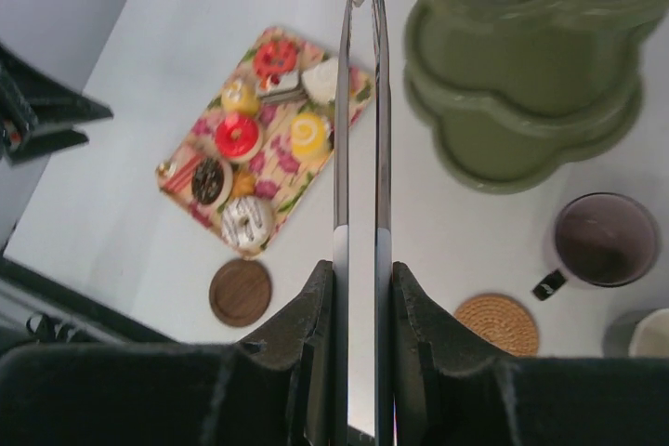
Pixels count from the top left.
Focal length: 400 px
- In the camera's view, which way would the red pastry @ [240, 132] need to slide to line up with the mauve mug: right or left?
- right
- Which direction, right or left from the camera's perspective, does the red pastry travel if someone pushes it directly away from the mauve mug?
- left
